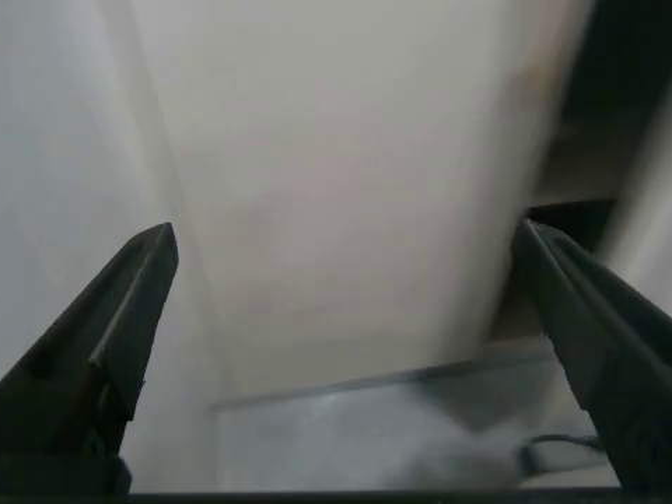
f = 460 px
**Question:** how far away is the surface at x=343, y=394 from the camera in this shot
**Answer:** 82.1 cm

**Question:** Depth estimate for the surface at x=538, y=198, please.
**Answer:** 55.7 cm

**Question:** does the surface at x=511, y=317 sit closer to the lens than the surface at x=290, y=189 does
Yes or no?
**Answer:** no

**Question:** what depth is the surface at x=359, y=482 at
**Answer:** 72.8 cm

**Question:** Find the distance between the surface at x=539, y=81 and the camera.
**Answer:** 45.0 cm

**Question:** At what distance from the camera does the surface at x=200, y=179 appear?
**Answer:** 46.7 cm

